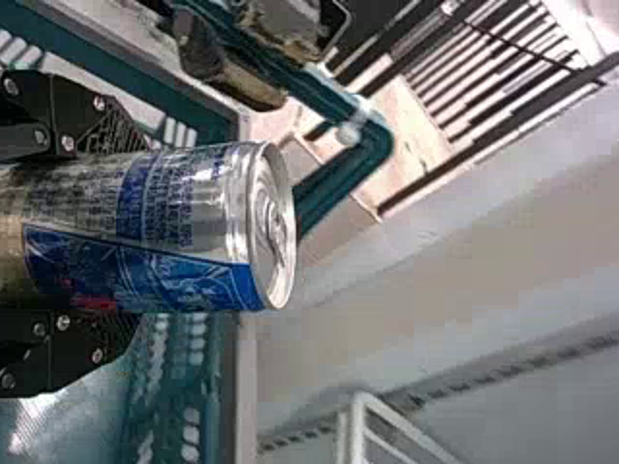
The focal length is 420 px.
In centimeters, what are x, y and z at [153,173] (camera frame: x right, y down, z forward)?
(-4.7, -1.8, 12.4)

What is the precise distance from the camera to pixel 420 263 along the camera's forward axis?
19.4cm

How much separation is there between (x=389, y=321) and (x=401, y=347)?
20 mm

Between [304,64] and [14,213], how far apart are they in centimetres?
10.6

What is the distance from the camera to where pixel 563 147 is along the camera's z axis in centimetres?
16.6

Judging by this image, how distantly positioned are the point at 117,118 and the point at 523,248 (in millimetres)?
175

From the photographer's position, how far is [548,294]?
0.633 ft

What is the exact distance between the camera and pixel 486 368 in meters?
0.23

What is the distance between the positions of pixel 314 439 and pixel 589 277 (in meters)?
0.20

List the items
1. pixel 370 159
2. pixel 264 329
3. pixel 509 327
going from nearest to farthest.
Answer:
pixel 370 159
pixel 509 327
pixel 264 329

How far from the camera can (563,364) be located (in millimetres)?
217

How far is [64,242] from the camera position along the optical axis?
12.3 cm

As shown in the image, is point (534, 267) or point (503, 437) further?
point (503, 437)

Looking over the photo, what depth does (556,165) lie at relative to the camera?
16.4 cm

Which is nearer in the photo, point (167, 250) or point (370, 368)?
point (167, 250)

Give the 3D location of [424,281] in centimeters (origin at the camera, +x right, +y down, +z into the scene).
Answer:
(5.3, 2.3, 19.9)

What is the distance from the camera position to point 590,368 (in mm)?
217

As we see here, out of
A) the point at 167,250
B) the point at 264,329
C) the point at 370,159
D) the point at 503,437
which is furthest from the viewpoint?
the point at 503,437

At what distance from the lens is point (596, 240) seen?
0.17m

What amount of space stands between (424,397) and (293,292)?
0.322ft

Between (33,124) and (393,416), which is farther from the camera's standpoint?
(393,416)

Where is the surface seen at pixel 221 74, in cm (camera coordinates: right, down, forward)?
(-2.8, -5.0, 13.0)

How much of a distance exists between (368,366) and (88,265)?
0.17m
